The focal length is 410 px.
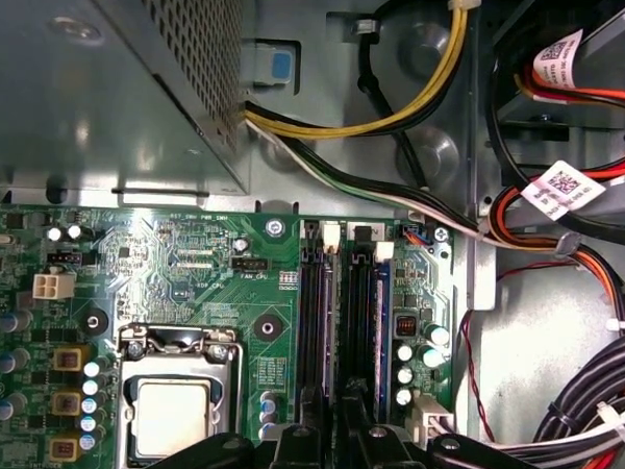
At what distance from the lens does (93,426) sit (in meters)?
0.165

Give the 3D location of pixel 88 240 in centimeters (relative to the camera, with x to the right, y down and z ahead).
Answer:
(-9.7, 0.2, 17.7)

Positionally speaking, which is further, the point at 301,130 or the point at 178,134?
the point at 301,130

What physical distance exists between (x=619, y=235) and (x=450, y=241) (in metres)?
0.070

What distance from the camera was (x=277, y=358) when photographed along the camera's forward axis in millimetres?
177

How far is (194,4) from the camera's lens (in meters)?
0.088

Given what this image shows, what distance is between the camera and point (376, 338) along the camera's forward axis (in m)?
0.161

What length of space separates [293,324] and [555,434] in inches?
4.04

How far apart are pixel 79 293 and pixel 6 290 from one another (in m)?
0.032

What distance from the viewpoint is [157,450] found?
16.8 cm

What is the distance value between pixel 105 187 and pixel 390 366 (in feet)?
0.468

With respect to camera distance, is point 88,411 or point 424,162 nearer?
point 88,411

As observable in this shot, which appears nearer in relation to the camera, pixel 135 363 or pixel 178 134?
pixel 178 134

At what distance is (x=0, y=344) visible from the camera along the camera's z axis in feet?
0.568

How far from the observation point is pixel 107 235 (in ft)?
0.584

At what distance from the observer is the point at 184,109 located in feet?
0.277

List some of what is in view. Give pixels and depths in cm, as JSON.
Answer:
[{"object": "processor", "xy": [172, 420], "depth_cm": 16.8}]

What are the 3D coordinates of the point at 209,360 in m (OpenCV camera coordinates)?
(-0.043, 0.053, 0.173)
